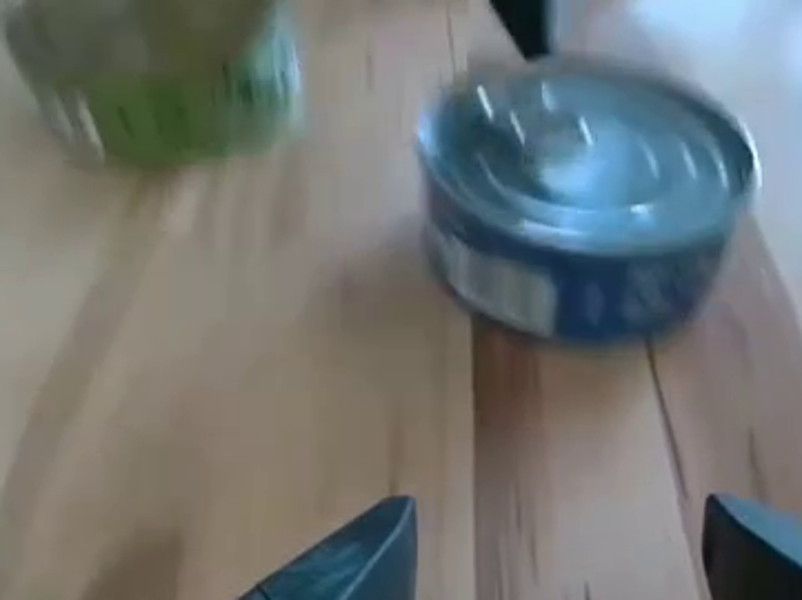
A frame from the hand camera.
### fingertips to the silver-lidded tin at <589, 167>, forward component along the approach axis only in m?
0.090m

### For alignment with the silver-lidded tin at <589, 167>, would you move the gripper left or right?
right

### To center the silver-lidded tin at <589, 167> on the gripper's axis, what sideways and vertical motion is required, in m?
right by 0.010m / up by 0.047m

